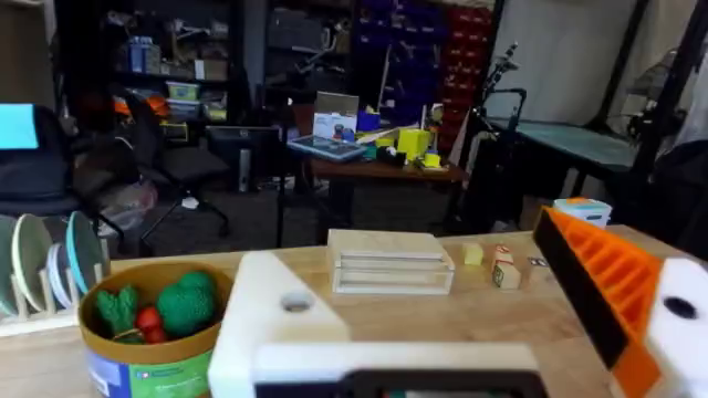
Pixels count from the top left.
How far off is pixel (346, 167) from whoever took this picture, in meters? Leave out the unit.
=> 1.587
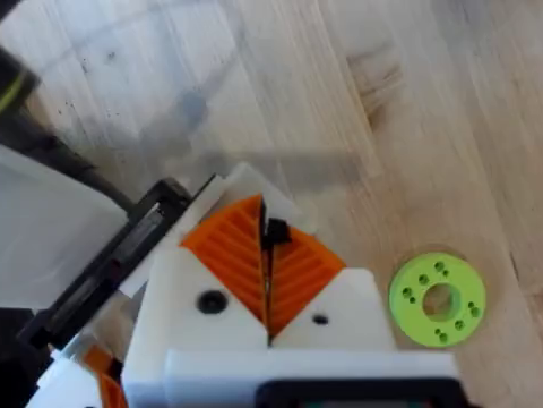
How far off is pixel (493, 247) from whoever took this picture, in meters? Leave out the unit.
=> 0.411
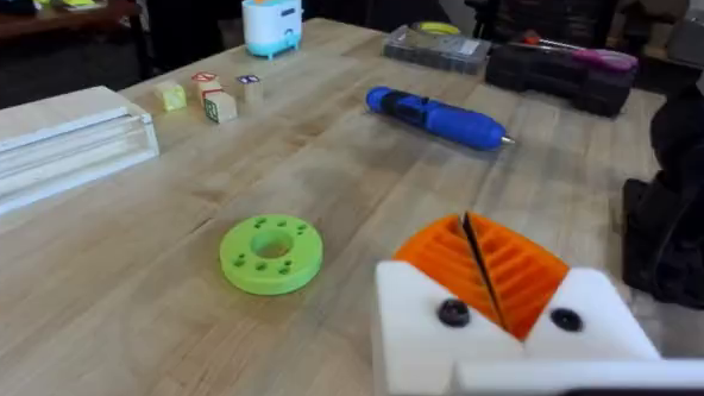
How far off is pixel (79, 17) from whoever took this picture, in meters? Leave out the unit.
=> 1.292
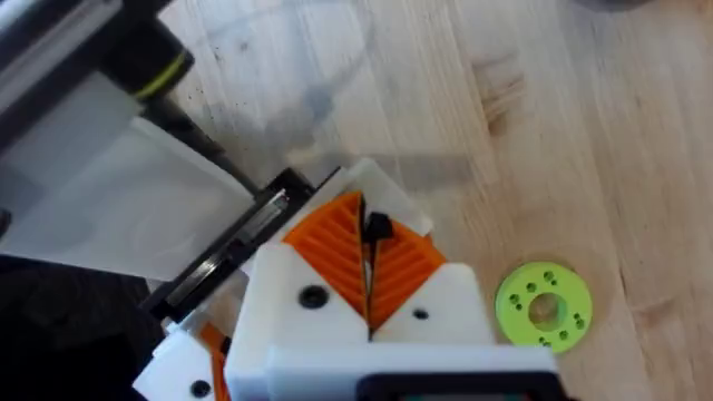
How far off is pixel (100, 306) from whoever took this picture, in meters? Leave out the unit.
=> 0.971
